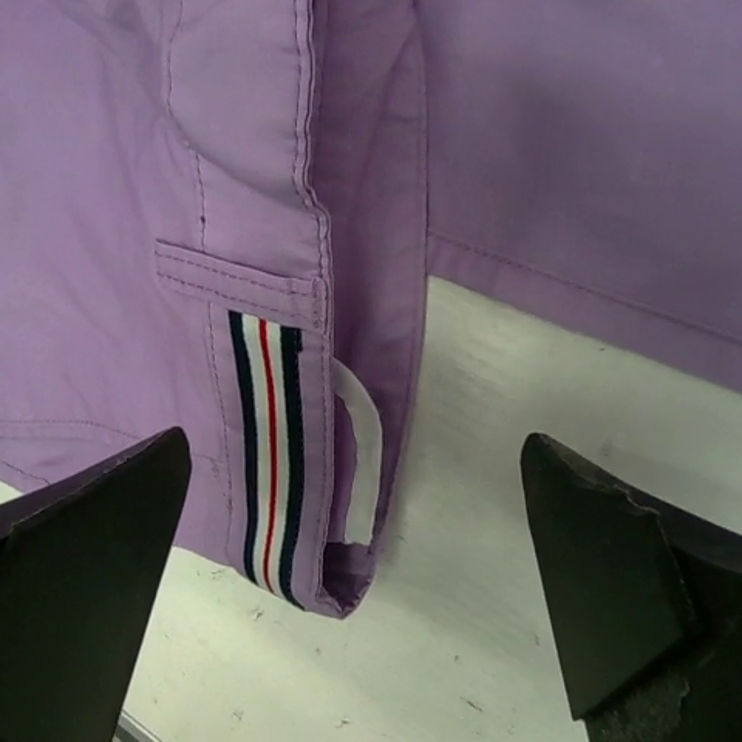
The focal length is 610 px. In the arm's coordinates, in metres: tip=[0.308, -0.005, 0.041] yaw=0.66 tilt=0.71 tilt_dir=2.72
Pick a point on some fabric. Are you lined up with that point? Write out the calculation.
Fabric: at (108, 277)
Going straight down, the gripper lands at: (375, 429)
Error right in the image ≈ -0.096 m
Error up in the image ≈ 0.034 m
Image right, in the arm's axes = (cos(yaw), sin(yaw)) = (cos(0.66), sin(0.66)) = (0.790, 0.613)
Image up, in the arm's axes = (-sin(yaw), cos(yaw)) = (-0.613, 0.790)
Move = error right × image right + error up × image up = -0.096 × (0.790, 0.613) + 0.034 × (-0.613, 0.790) = (-0.097, -0.032) m
Goal = tip + move = (0.308, -0.005) + (-0.097, -0.032) = (0.211, -0.037) m
Length of the move = √((-0.097)² + (-0.032)²) = 0.102 m
Lined up (within 0.02 m)? 0.102 ≥ 0.02, so no
